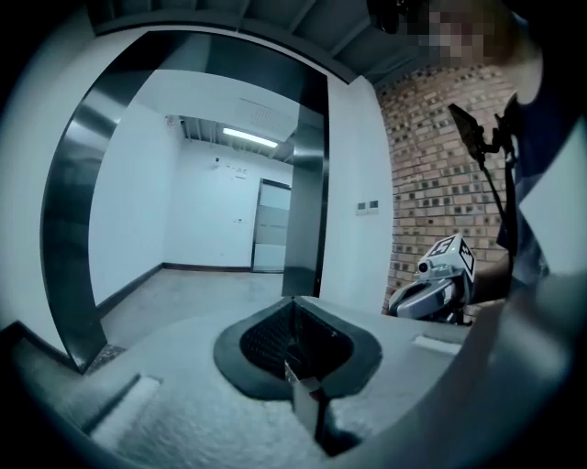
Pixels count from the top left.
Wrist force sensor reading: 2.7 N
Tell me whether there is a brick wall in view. Yes, there is.
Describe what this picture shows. A fisheye view from a gripper shows a wide metal-framed opening into a white-walled room, with a brick wall and a partly visible person holding a device on the right.
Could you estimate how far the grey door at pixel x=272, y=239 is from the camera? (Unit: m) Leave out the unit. 3.97
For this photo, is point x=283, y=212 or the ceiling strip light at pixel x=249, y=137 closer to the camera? ceiling strip light at pixel x=249, y=137
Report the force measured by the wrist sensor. The wrist sensor measures a force of 2.7 N.
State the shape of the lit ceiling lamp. Long and narrow
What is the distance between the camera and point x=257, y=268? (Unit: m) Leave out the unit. 3.72
